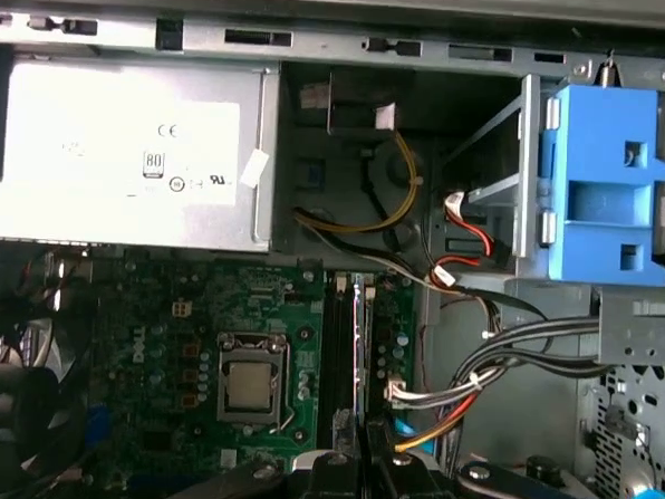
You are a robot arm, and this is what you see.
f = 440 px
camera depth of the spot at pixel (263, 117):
7.4 in
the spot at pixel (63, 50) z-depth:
7.2 in
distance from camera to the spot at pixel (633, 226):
7.0 in
